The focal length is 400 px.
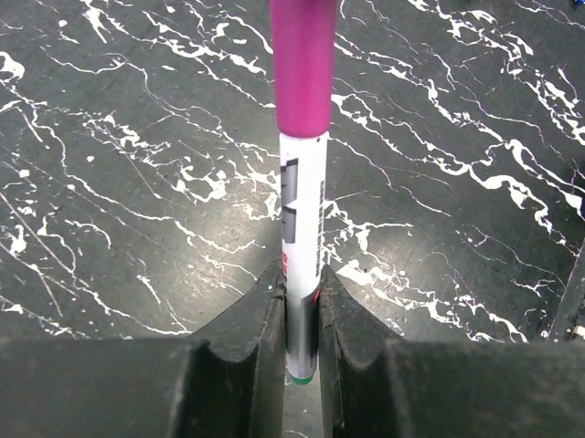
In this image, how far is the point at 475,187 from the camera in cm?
36.2

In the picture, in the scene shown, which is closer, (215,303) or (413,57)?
(215,303)

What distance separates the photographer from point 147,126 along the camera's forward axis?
33.2 centimetres

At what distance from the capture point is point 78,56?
0.338m

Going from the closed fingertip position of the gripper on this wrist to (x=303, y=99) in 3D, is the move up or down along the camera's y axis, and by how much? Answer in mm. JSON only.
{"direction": "up", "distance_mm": 42}

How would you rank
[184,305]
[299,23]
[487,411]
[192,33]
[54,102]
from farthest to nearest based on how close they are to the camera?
[192,33], [54,102], [184,305], [299,23], [487,411]

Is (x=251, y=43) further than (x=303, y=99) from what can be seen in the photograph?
Yes

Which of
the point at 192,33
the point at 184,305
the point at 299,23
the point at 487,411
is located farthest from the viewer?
the point at 192,33

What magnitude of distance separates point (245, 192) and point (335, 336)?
260mm

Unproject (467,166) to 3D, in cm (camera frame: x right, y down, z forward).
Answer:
(16.5, -4.9, 36.6)

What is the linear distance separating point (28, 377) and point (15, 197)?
333 mm

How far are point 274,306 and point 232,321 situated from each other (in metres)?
0.014

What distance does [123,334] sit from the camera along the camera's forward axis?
11.62 inches

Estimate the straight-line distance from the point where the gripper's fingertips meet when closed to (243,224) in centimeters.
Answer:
18.2

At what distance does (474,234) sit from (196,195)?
0.247m

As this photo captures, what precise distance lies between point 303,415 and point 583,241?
308 millimetres

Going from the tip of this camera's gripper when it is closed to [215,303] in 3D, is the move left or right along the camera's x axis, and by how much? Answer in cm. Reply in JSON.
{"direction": "left", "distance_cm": 6.3}

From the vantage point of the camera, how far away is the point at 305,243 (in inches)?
3.85

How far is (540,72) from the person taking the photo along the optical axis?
15.85 inches

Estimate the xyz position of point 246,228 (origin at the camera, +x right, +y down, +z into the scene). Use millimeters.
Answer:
(-37, 8, 325)

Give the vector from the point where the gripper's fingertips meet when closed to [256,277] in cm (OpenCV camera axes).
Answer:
(-3.2, 2.8, 16.8)

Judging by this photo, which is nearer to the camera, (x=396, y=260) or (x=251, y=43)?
(x=396, y=260)

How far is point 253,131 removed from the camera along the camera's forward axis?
0.344 m

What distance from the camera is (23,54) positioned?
0.332 metres

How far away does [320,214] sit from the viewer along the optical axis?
0.095 meters

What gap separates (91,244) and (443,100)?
0.336m

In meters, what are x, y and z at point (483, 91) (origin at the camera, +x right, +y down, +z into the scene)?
(0.192, -0.128, 0.387)
